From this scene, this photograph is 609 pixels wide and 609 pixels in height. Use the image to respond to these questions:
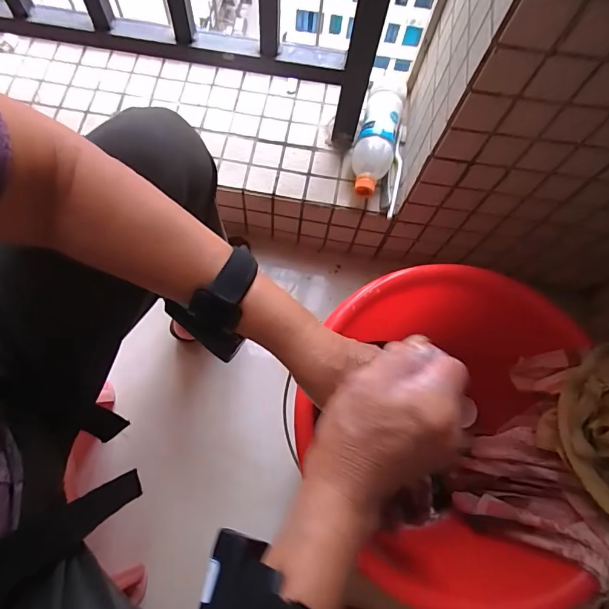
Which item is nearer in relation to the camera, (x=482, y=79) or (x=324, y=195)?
(x=482, y=79)

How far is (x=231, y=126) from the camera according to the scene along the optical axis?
27.39 inches

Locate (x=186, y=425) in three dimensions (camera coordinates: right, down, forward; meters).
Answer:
(-0.202, 0.204, 0.659)

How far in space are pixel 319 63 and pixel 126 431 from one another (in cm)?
63.6

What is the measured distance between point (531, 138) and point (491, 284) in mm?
180

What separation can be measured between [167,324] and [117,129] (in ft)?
1.447

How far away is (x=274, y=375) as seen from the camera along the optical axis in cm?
68.8

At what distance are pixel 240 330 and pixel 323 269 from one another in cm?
50.8

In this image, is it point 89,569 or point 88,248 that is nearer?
point 88,248

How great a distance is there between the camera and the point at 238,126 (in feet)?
2.284

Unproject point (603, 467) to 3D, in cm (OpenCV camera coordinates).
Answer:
(27.8, 15.4, 39.6)

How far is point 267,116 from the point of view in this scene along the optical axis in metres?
0.704

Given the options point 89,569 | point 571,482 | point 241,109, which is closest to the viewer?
point 89,569

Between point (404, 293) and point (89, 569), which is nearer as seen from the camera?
point (89, 569)

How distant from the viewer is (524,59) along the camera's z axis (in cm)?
39.9

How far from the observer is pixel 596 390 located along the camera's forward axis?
0.410 meters

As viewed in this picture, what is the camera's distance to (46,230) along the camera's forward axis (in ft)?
0.787

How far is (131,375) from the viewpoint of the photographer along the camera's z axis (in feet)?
2.227

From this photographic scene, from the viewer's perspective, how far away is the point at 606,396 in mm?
409

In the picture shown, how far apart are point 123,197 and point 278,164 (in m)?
0.473

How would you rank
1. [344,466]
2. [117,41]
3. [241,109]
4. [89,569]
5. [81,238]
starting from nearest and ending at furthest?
[344,466]
[81,238]
[89,569]
[117,41]
[241,109]

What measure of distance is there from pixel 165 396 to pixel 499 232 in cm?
61.2

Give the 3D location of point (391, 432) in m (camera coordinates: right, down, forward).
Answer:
(0.046, 0.070, 0.221)
